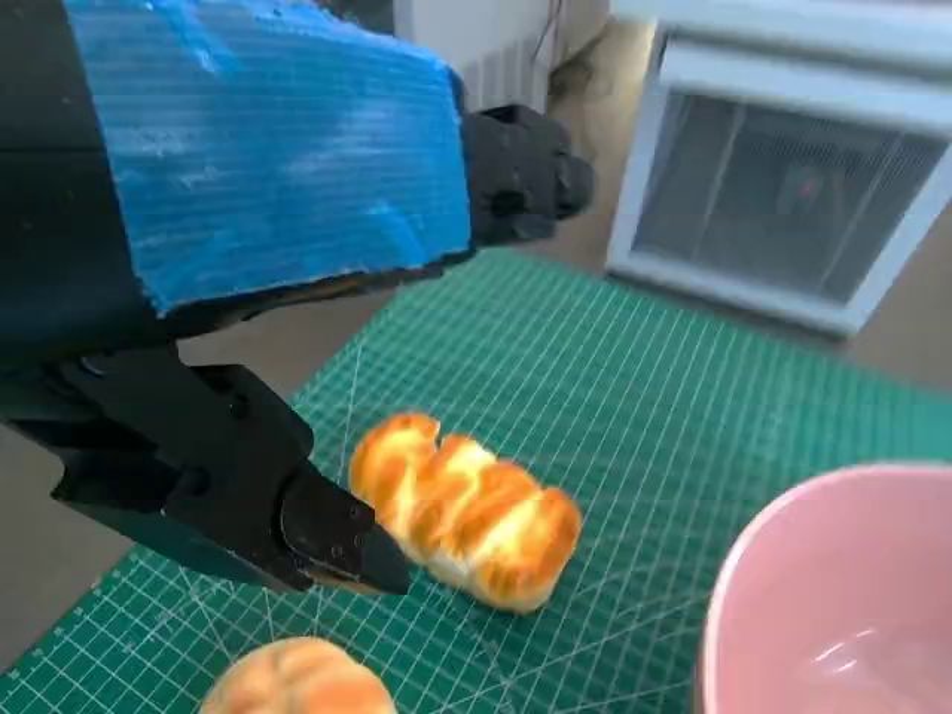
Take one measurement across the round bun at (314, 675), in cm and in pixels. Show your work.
Physical size ≈ 5.7 cm
Endpoints: (220, 675), (377, 675)
Apparent size = 377 - 220 = 157 px
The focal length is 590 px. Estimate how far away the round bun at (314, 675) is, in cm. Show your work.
Distance from the camera = focal length × physical size / apparent size = 590 × 5.7 / 157 = 21.4 cm
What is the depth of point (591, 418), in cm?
34.3
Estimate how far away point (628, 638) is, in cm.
25.6
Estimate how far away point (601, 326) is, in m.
0.399
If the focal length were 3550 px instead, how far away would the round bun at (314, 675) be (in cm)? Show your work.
Distance from the camera = focal length × physical size / apparent size = 3550 × 5.7 / 157 = 128.9 cm
